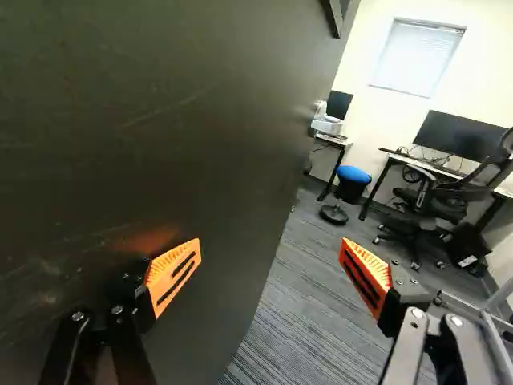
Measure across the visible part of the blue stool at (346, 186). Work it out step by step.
Actual size ≈ 62.2 cm
Edges: (327, 220), (358, 168)
Size in the image = √((358 - 327)² + (220 - 168)²) = 61 px
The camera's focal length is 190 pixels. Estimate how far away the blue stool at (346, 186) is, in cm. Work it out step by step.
Distance from the camera = focal length · actual size / size in the image = 190 · 62.2 / 61 = 193.7 cm
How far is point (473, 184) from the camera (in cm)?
140.1
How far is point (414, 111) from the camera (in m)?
2.176
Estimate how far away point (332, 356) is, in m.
0.930
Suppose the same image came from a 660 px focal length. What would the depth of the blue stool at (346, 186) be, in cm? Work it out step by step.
Distance from the camera = focal length · actual size / size in the image = 660 · 62.2 / 61 = 673.0 cm
